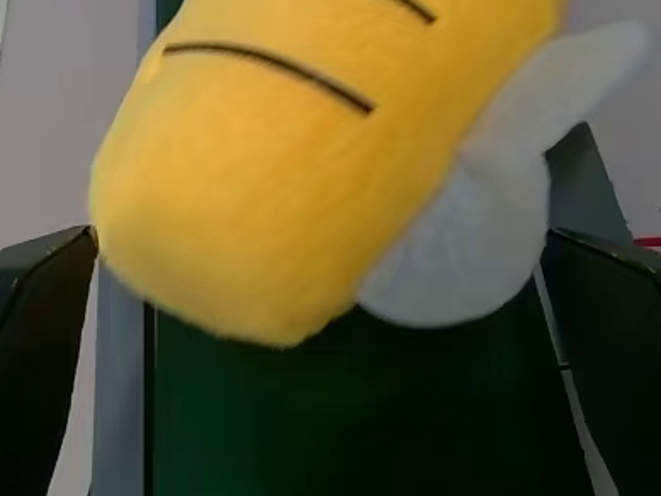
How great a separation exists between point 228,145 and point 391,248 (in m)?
0.027

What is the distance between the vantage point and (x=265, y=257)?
89mm

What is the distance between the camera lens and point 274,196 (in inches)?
3.44

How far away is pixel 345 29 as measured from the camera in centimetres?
9.0

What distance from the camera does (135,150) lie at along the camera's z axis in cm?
9.5

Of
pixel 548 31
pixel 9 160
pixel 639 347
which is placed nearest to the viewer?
pixel 639 347

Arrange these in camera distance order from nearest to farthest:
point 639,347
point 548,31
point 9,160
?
point 639,347 < point 548,31 < point 9,160

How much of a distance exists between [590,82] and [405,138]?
29mm

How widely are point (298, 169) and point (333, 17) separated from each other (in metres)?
0.022

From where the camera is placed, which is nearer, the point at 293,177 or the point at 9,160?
the point at 293,177

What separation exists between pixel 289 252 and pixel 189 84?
28 mm

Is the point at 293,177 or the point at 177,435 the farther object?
the point at 177,435

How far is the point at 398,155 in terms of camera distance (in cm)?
9.1

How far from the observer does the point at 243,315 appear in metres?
0.093

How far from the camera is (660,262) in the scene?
0.083 m

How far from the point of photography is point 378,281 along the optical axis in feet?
0.315

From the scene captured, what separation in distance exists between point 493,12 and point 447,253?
3.5cm

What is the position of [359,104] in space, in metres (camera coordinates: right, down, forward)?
(0.004, -0.019, 0.089)

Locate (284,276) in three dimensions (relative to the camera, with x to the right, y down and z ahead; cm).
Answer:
(-0.6, 0.4, 9.0)

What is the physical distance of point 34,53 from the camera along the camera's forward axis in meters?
0.296

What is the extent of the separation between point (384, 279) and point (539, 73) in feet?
0.121

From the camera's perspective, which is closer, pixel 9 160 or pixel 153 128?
pixel 153 128

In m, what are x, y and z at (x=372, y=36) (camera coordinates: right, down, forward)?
(0.006, -0.029, 0.090)
